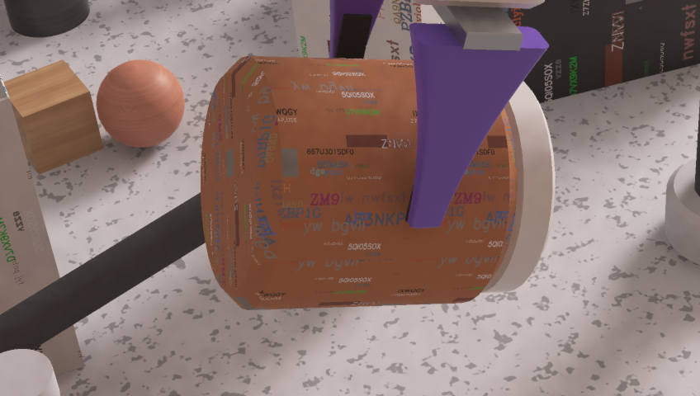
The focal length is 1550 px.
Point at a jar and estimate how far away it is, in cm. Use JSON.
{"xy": [347, 188], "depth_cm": 50.4}
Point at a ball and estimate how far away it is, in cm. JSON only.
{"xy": [140, 103], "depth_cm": 97.1}
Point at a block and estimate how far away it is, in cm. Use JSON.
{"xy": [54, 116], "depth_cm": 98.0}
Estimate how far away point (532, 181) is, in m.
0.531
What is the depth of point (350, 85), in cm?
52.0
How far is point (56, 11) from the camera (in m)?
1.117
